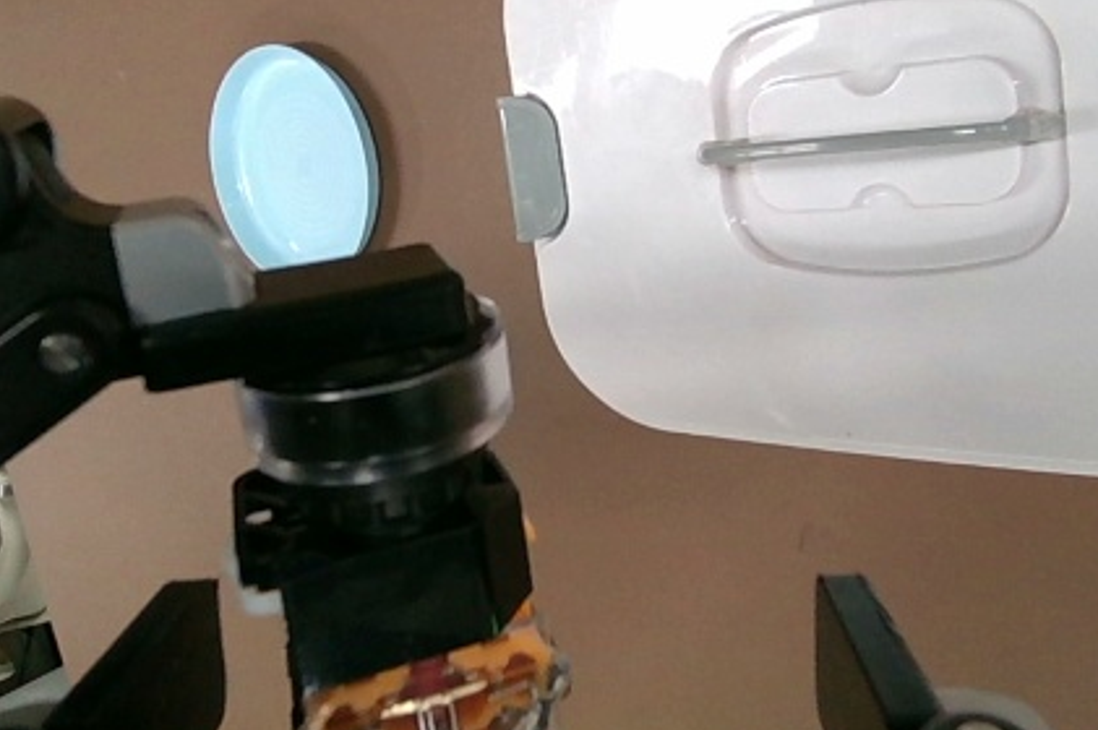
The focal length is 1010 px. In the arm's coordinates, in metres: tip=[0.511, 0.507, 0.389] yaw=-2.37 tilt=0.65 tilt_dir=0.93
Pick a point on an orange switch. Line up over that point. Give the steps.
Orange switch: pixel (436, 726)
Going straight down, the gripper lands at: (955, 281)
Gap right in the picture ≈ -0.069 m
Gap up in the picture ≈ -0.087 m
Picture right, in the arm's axes = (cos(yaw), sin(yaw)) = (cos(-2.37), sin(-2.37)) = (-0.717, -0.697)
Picture up, in the arm's axes = (-sin(yaw), cos(yaw)) = (0.697, -0.717)
Move = gap right * picture right + gap up * picture up = -0.069 * (-0.717, -0.697) + (-0.087) * (0.697, -0.717) = (-0.011, 0.110) m
New position = tip + move = (0.511, 0.507) + (-0.011, 0.110) = (0.500, 0.617) m
Length of the move = sqrt((-0.011)^2 + 0.110^2) = 0.111 m
Already lined up (within 0.02 m)? 0.111 >= 0.02, so no
